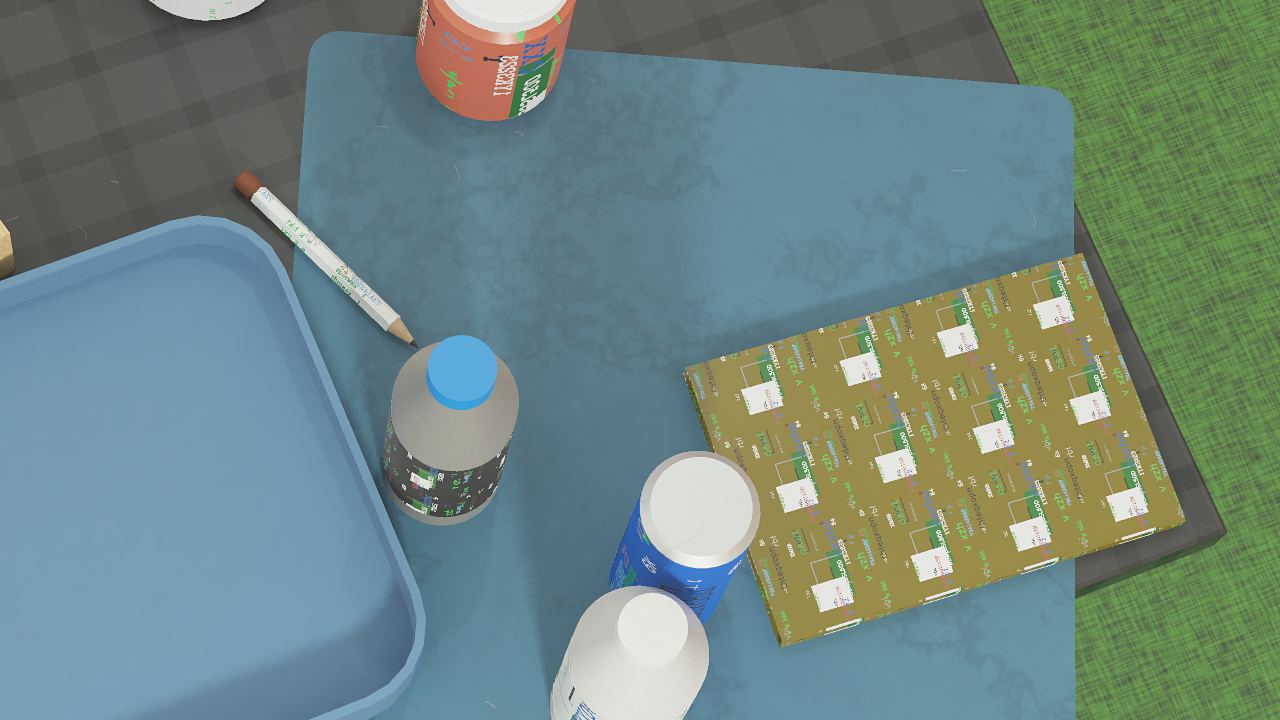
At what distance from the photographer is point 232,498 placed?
1642 millimetres

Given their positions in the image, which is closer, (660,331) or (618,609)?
(618,609)

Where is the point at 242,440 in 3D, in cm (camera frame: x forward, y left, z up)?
(165.2, 18.6, -3.8)

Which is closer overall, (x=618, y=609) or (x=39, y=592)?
(x=618, y=609)

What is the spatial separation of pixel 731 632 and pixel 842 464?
0.097 metres

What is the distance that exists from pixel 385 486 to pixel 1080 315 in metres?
0.348

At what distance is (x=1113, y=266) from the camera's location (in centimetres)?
253.6

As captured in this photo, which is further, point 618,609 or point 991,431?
point 991,431

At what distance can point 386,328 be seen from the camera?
5.490ft

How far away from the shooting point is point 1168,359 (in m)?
2.518

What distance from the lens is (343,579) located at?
1.636 meters

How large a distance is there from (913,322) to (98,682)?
0.424 m

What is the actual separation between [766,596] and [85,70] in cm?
41.6

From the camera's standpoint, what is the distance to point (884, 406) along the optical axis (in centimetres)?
168.6

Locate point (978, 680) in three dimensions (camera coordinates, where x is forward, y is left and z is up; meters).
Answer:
(1.659, -0.160, -0.151)

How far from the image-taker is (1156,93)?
2582mm

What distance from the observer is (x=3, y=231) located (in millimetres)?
1622

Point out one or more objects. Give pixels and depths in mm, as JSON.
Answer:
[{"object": "bottle", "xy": [632, 659], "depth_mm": 1492}, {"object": "can", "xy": [689, 530], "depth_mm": 1526}]
